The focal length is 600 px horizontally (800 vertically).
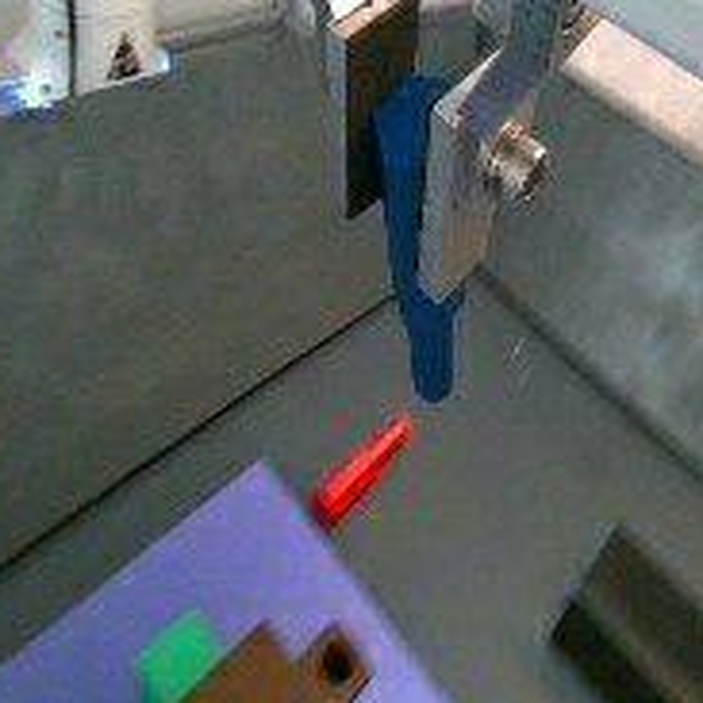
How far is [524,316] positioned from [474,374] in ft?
0.344

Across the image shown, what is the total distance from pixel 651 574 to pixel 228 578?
1.030 ft

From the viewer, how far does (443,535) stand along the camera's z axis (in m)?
0.474

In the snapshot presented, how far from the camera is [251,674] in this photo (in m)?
0.256

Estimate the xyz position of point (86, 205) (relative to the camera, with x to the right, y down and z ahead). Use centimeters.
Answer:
(-18.9, -7.8, 43.1)

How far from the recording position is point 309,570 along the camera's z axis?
37.7 cm

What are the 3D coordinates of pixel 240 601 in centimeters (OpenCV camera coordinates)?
(-6.5, 11.0, 35.7)

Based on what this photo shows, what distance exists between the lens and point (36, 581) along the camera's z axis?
39.7cm

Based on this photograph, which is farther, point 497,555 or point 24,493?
point 497,555

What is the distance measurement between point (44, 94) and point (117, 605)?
15.65 inches

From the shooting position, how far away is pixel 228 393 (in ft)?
1.646

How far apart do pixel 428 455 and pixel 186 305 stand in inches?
8.74

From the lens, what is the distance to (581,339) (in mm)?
621

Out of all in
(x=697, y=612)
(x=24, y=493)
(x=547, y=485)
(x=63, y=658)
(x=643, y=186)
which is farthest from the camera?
(x=643, y=186)

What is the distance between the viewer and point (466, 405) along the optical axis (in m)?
0.561

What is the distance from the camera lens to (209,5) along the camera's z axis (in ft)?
3.308

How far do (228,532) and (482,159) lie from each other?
0.314 meters

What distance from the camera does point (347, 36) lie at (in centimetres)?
12.0

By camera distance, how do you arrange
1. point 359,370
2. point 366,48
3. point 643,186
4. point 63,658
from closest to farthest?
point 366,48 < point 63,658 < point 359,370 < point 643,186

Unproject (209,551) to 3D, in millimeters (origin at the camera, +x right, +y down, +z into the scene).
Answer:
(-87, 92, 372)

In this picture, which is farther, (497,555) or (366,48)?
(497,555)

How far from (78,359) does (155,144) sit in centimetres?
13.5
